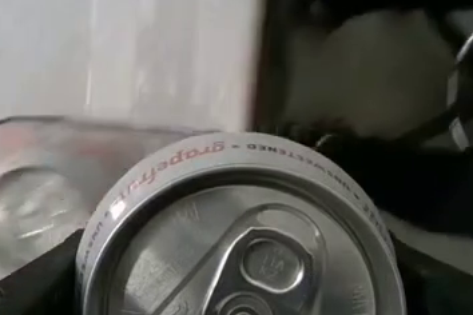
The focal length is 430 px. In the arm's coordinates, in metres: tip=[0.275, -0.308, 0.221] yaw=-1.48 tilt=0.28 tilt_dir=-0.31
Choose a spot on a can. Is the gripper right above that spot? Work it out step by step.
Can: at (241, 294)
Spot straight below the gripper: (235, 253)
Error right in the picture ≈ -0.004 m
Error up in the picture ≈ -0.001 m
Picture right, in the arm's axes = (cos(yaw), sin(yaw)) = (cos(-1.48), sin(-1.48)) = (0.091, -0.996)
Picture up, in the arm's axes = (-sin(yaw), cos(yaw)) = (0.996, 0.091)
Move = error right × picture right + error up × picture up = -0.004 × (0.091, -0.996) + (-0.001) × (0.996, 0.091) = (-0.001, 0.004) m
Target = tip + move = (0.275, -0.308) + (-0.001, 0.004) = (0.274, -0.304) m
Length of the move = √((-0.001)² + 0.004²) = 0.004 m
Lined up (within 0.02 m)? 0.004 < 0.02, so yes
